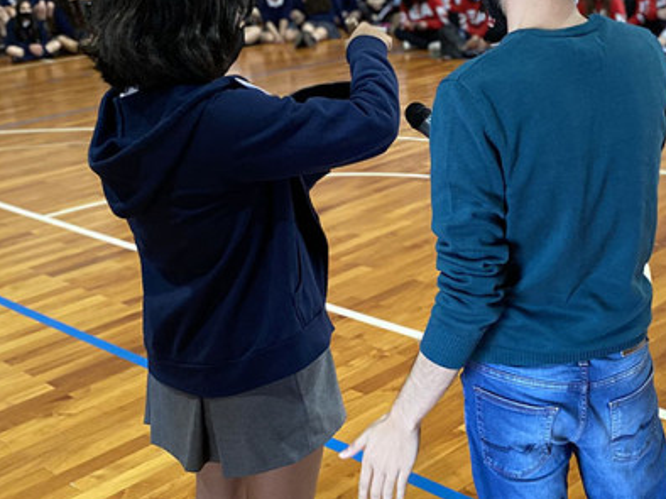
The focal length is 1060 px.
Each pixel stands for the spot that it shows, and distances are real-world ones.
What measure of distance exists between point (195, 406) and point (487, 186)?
0.90 meters

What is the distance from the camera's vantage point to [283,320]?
2.19m

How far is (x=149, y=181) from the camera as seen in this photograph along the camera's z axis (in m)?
2.02

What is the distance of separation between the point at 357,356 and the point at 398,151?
3996 mm

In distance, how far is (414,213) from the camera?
673 cm

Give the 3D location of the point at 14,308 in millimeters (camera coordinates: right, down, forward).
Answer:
(-1607, 301, 5640)

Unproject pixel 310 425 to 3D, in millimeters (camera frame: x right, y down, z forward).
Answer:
(-46, 374, 2276)

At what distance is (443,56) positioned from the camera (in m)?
12.7

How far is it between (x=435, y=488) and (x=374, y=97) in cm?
194

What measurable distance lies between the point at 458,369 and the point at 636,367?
0.35 meters

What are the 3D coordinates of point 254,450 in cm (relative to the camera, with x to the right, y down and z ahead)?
(-16, 42, 225)

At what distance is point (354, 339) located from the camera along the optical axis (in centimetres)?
489

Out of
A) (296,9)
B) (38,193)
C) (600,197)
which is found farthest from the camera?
(296,9)

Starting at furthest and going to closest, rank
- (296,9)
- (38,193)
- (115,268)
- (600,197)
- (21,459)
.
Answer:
(296,9) > (38,193) > (115,268) > (21,459) > (600,197)

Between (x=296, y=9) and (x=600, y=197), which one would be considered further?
(x=296, y=9)

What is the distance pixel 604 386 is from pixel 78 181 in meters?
6.72

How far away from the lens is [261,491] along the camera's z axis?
2313 millimetres

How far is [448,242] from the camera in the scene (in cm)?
174

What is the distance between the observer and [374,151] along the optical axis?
2.07 metres

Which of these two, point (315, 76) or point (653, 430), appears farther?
point (315, 76)

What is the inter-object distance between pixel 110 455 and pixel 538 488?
2.52 m

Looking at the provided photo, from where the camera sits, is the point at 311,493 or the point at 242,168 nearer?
the point at 242,168

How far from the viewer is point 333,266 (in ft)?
19.3
